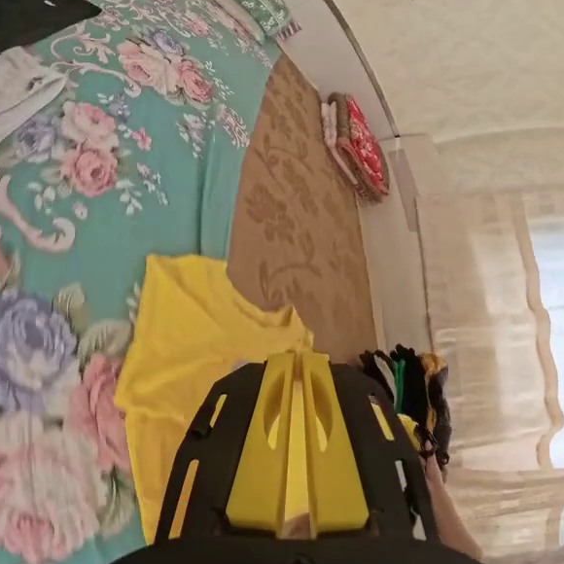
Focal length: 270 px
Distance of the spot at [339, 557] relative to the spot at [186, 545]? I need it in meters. About 0.034 meters.
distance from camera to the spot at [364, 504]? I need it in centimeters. Depth: 5.1 centimeters.
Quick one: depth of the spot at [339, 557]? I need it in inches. 1.4 inches, roughly.
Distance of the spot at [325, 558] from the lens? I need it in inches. Looks like 1.4 inches.
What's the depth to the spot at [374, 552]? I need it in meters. Somewhere near 0.034 meters.
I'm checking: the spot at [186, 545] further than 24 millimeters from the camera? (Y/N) Y
